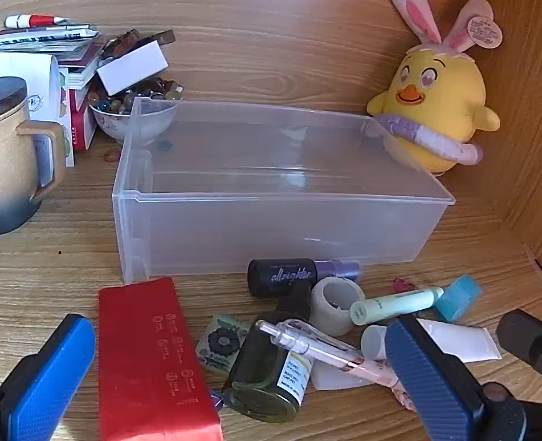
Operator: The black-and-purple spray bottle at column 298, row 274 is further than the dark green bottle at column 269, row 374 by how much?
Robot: 8.2 cm
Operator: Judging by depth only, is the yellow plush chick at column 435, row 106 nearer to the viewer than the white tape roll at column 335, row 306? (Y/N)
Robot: N
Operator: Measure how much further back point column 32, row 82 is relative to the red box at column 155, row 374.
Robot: 7.2 cm
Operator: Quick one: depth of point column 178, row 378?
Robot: 15.8 cm
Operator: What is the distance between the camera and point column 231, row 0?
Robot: 37.2 cm
